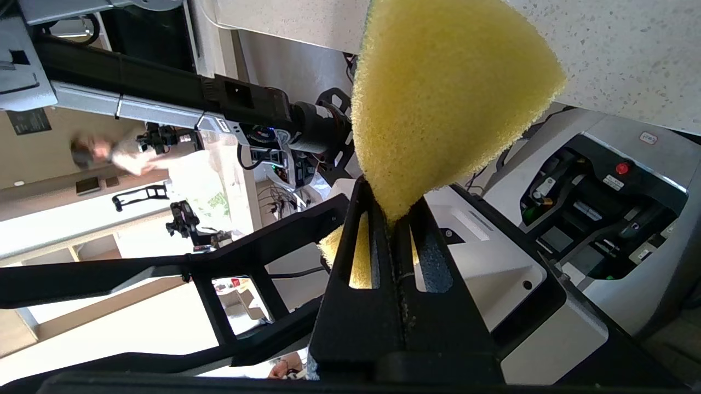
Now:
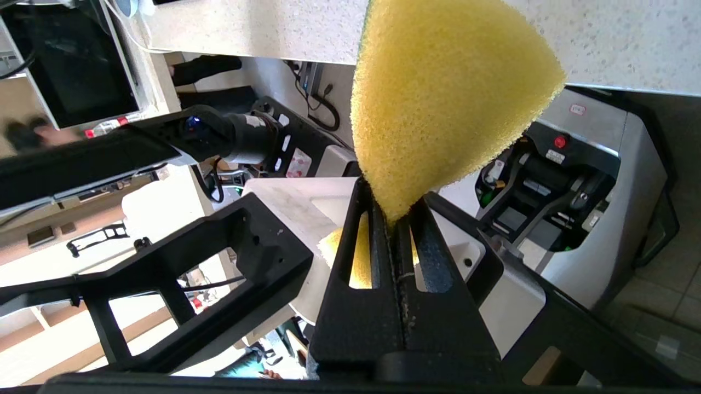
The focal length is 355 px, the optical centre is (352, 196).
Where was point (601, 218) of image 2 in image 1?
[653, 252]
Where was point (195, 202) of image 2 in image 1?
[239, 177]
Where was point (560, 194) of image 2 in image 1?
[612, 221]
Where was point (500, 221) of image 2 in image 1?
[544, 240]
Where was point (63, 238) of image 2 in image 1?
[107, 191]
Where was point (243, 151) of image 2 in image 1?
[310, 141]
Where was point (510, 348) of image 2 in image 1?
[559, 378]
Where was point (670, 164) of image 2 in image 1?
out of view
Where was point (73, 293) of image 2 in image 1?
[184, 270]
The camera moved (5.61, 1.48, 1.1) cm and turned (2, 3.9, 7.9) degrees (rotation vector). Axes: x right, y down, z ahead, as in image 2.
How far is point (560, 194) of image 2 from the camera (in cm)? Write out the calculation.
Same point in image 1: (612, 221)
Lens distortion: small
With the camera's turn undone = (612, 221) rotated by (-2, -3.9, -7.9) degrees = (579, 199)
Parallax in x = 579 − 560 = 19 px
Pixels from centre = 579 − 352 = 227 px
Depth = (focal length × move right − pixels from centre × move ahead) ÷ parallax = (355 × 5.61 − 227 × 1.1) ÷ 19 = (1991.55 − 249.7) ÷ 19 = 1741.85 ÷ 19 = 91.7 cm
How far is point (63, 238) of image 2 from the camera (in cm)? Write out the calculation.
Same point in image 1: (107, 191)
Lens distortion: small
With the camera's turn undone = (107, 191) rotated by (-2, -3.9, -7.9) degrees = (72, 241)
Parallax in x = 72 − 63 = 9 px, too small to triangulate
Depth by eye ≈ 255.5 cm
